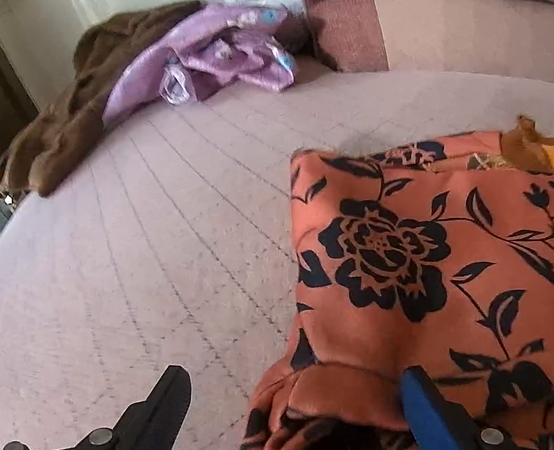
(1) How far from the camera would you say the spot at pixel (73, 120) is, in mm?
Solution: The spot at pixel (73, 120) sits about 425 millimeters away.
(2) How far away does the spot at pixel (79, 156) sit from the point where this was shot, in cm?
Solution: Depth: 43.1 centimeters.
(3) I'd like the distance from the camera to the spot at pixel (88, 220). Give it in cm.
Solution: 31.0 centimeters.
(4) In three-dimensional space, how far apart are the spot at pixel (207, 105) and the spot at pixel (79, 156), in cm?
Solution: About 21.3 centimeters apart.
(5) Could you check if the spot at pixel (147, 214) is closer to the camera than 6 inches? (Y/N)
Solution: N.
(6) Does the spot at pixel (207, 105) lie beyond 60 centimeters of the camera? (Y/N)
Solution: N.
